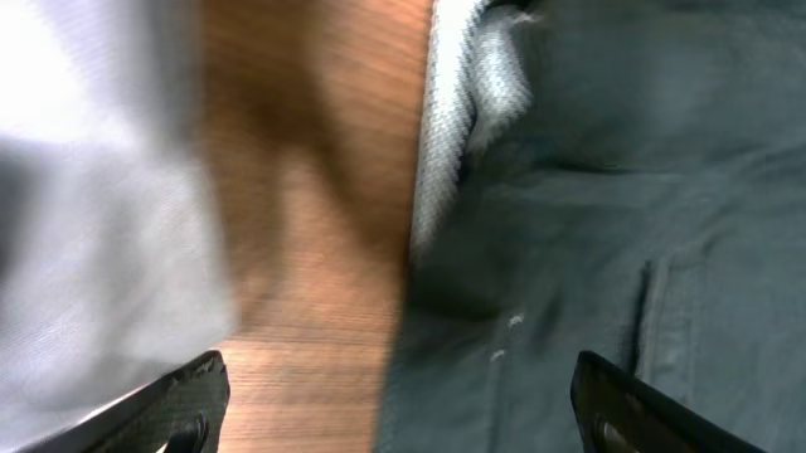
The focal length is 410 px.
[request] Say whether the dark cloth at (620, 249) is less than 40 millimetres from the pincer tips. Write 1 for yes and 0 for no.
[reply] 0
